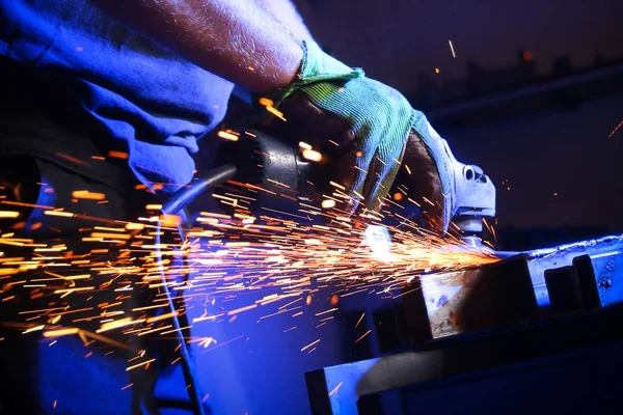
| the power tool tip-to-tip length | 13 in |
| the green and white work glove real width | 5 in |
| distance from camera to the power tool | 25 in |
